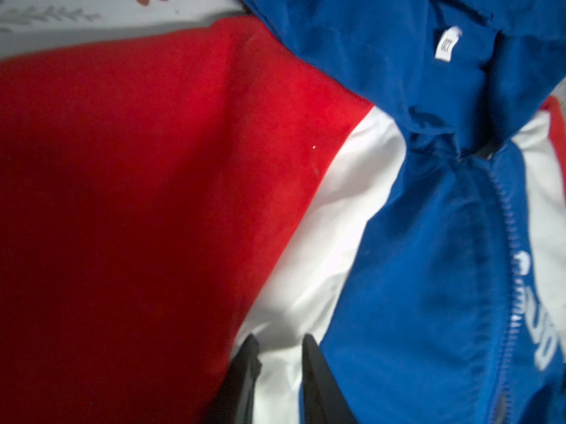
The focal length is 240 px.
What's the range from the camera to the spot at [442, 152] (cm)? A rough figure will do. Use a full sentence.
The depth of the spot at [442, 152] is 14 cm.
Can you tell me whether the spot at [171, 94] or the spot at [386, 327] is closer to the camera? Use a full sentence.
When the spot at [171, 94] and the spot at [386, 327] are compared by distance to the camera, the closer is the spot at [171, 94].
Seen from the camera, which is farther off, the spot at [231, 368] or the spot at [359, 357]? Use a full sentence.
Seen from the camera, of the spot at [231, 368] and the spot at [359, 357] the further one is the spot at [359, 357].
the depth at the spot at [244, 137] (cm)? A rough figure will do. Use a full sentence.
The depth of the spot at [244, 137] is 9 cm.
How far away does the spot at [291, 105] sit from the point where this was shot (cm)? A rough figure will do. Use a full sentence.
The distance between the lens and the spot at [291, 105] is 10 cm.
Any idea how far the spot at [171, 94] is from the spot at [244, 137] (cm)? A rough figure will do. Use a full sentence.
Measured in 3D, the distance from the spot at [171, 94] to the spot at [244, 137] is 3 cm.
